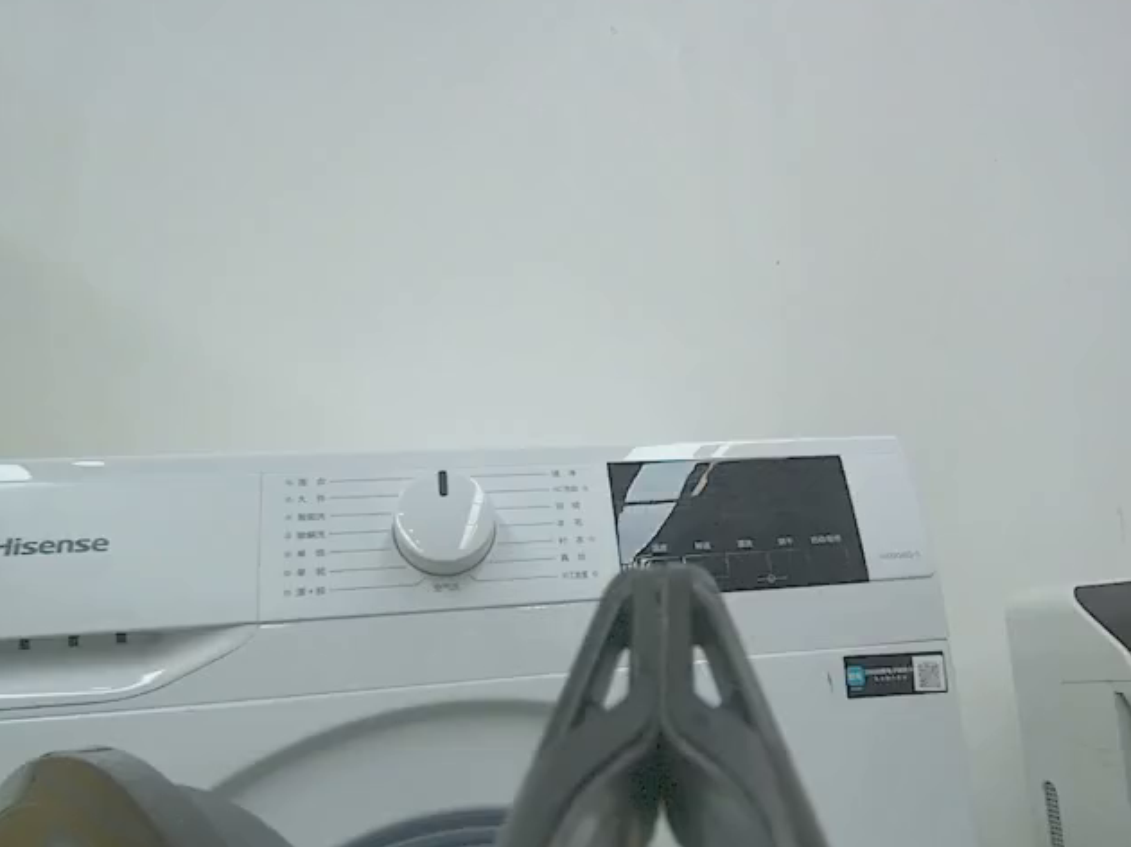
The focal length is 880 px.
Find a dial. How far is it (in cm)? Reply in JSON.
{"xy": [442, 523], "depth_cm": 47.2}
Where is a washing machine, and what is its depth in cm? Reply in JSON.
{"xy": [58, 593], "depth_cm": 43.7}
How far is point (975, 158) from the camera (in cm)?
110.3
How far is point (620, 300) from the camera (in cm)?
101.0
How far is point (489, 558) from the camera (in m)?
0.49
